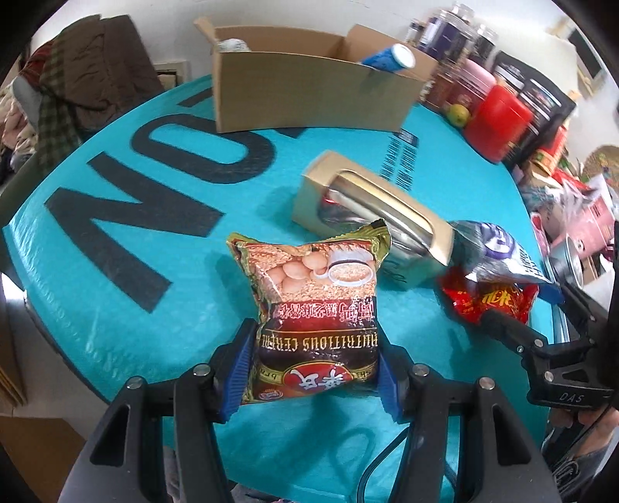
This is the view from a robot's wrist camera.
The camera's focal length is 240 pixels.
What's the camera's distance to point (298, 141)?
Around 8.4 inches.

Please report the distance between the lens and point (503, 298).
Around 5.2 inches.

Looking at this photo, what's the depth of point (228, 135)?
Around 7.9 inches.

